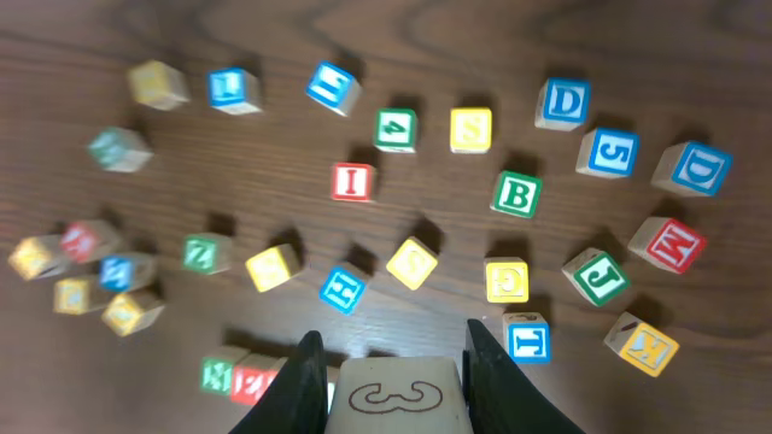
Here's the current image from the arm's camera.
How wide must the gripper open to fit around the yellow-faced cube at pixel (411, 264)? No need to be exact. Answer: around 3 centimeters
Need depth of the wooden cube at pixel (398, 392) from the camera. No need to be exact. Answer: around 9 centimeters
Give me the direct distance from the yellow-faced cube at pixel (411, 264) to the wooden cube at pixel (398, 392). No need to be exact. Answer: around 22 centimeters
